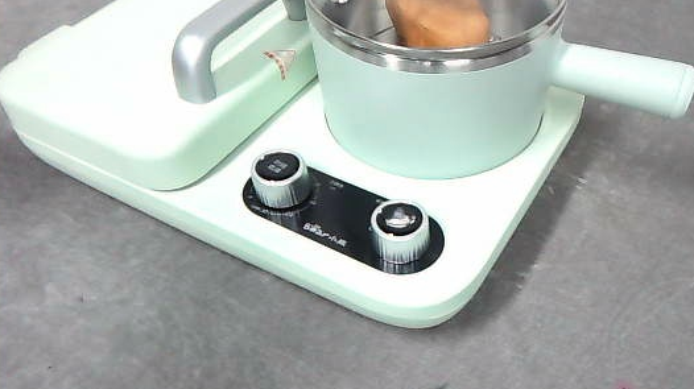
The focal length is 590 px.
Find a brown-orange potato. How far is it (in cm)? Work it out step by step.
Position in the image: (437, 15)
Opposite edges: (387, 7), (482, 7)
Span in the image = 482 - 387 = 95 px
Real span ≈ 6.1 cm
Distance = focal length × real span / span in the image = 590 × 6.1 / 95 = 37.9 cm
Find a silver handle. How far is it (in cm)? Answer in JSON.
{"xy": [220, 37], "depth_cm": 36.3}
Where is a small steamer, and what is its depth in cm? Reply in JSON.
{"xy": [441, 106], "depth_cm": 33.7}
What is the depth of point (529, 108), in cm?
37.0
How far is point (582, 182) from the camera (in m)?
0.456
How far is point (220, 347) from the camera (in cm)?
36.9
